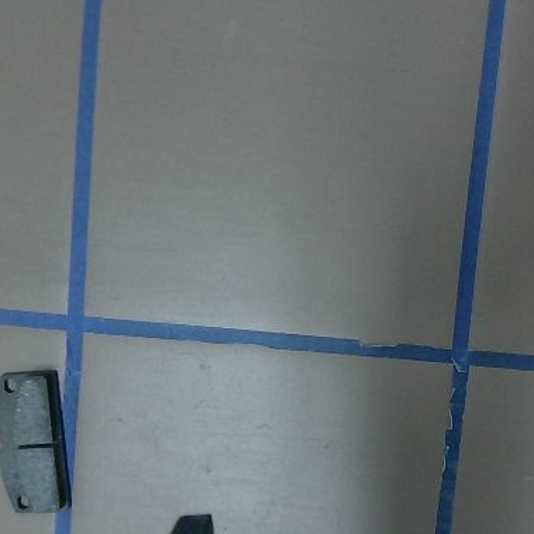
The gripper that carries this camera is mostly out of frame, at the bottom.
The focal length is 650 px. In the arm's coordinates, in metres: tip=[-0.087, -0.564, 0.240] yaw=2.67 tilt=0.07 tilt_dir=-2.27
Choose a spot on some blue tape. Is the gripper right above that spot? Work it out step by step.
Blue tape: pixel (78, 189)
Going straight down, the gripper lands at: (376, 364)
Offset right in the image ≈ -0.179 m
Offset up in the image ≈ 0.113 m
Image right, in the arm's axes = (cos(yaw), sin(yaw)) = (cos(2.67), sin(2.67)) = (-0.891, 0.454)
Image up, in the arm's axes = (-sin(yaw), cos(yaw)) = (-0.454, -0.891)
Move = offset right × image right + offset up × image up = -0.179 × (-0.891, 0.454) + 0.113 × (-0.454, -0.891) = (0.108, -0.182) m
Goal = tip + move = (-0.087, -0.564) + (0.108, -0.182) = (0.021, -0.746) m
Distance to move = √(0.108² + (-0.182)²) = 0.212 m
Lined up (within 0.02 m)? 0.212 ≥ 0.02, so no
